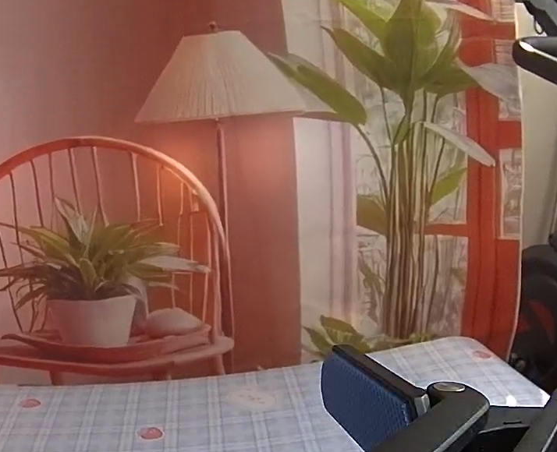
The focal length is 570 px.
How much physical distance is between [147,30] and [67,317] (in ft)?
1.57

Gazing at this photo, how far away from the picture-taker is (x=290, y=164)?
2.922 ft

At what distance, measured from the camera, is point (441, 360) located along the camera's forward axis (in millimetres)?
796

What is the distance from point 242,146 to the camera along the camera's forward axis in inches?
34.18

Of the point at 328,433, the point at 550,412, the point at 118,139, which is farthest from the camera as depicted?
the point at 118,139

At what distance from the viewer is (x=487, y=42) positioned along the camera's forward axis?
0.88m

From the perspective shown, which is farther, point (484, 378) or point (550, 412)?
point (484, 378)

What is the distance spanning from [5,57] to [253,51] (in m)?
0.37

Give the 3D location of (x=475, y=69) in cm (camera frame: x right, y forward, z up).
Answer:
(33.1, 89.2, 24.5)

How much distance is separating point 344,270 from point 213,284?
0.713ft

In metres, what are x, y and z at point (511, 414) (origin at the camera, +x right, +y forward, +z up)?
(0.041, 0.091, -0.031)

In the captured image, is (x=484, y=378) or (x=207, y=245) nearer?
(x=484, y=378)

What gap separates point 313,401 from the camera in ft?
2.40

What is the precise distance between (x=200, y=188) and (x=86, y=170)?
176 mm

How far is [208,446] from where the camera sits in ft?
2.11

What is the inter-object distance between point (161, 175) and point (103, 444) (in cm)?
40.6

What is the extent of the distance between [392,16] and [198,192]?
0.41 m

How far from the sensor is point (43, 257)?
34.25 inches

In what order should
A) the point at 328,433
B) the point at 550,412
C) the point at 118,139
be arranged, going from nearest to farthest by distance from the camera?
the point at 550,412, the point at 328,433, the point at 118,139

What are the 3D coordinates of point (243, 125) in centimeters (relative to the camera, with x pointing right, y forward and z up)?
(-5.0, 85.8, 14.8)

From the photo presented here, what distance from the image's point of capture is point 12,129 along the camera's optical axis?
800 mm

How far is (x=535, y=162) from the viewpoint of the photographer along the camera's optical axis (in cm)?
129.4
